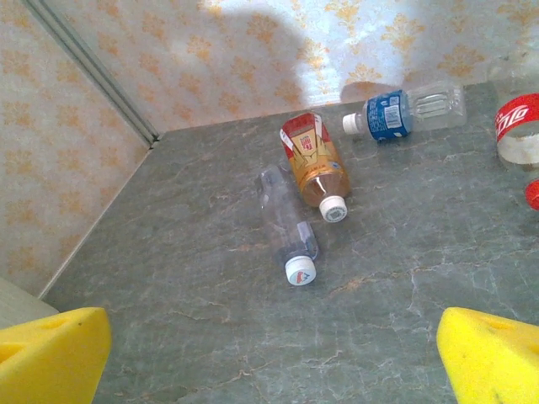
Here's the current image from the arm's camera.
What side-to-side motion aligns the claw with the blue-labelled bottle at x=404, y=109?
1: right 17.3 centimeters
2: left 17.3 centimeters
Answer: 1
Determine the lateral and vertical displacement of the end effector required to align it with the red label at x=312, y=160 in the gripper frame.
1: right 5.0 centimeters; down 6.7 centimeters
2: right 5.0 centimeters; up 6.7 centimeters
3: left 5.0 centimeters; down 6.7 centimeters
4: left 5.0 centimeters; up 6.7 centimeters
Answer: 1
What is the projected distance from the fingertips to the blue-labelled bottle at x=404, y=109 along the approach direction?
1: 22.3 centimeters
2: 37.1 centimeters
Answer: 2
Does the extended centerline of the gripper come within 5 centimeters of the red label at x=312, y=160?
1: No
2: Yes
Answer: 1
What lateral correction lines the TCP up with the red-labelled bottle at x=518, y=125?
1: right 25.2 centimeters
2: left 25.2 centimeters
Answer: 1
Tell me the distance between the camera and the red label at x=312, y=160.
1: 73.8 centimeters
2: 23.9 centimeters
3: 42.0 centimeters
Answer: 3
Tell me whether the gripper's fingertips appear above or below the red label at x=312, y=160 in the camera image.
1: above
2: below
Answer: 2
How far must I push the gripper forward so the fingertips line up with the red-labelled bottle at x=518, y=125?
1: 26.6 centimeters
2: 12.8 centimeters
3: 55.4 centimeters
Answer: 1
